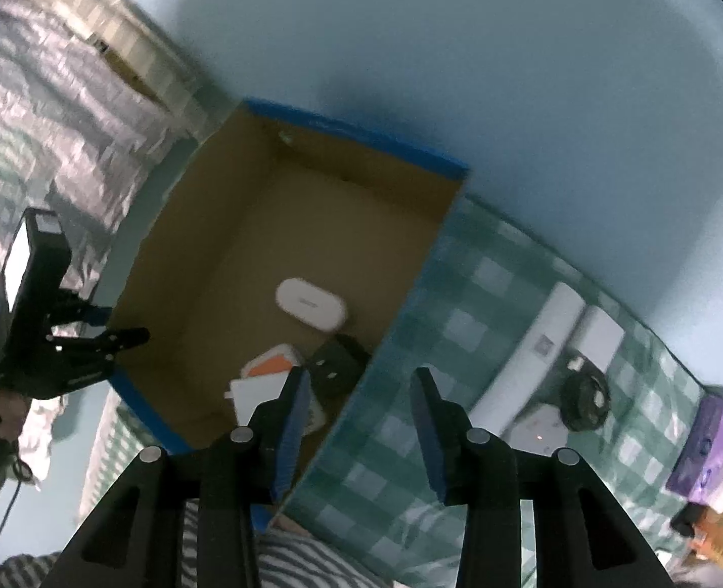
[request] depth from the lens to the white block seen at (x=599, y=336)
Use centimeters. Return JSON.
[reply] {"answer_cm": 23.6}
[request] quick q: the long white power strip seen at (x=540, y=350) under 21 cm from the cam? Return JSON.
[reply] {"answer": false}
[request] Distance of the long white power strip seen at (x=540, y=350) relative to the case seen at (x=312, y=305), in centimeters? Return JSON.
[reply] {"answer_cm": 22.4}
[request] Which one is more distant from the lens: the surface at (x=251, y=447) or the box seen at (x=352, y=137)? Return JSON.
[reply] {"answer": "box seen at (x=352, y=137)"}
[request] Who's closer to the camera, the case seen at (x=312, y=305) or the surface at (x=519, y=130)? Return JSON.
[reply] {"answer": "surface at (x=519, y=130)"}
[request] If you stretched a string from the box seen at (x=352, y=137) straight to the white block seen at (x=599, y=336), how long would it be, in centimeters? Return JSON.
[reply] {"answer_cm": 29.9}
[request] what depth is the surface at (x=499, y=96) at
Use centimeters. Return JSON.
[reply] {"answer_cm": 16.9}
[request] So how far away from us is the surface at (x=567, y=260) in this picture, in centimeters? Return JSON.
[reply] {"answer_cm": 28.1}
